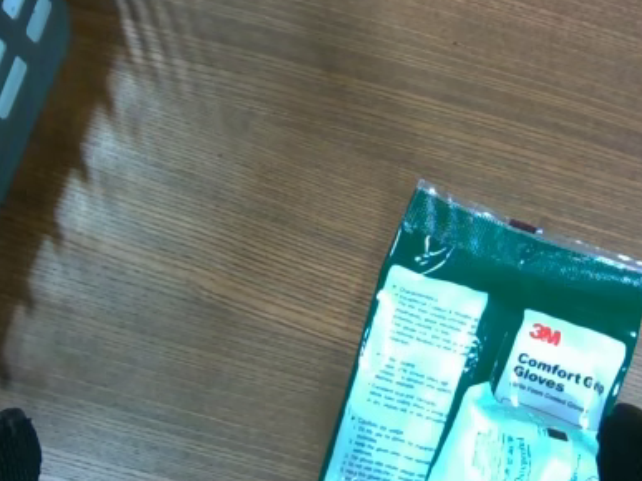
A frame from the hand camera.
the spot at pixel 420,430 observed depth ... 26 cm
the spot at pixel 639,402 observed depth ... 28 cm
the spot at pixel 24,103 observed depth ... 25 cm
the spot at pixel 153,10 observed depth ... 29 cm
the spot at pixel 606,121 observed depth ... 29 cm
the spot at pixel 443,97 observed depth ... 29 cm
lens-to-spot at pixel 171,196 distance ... 28 cm
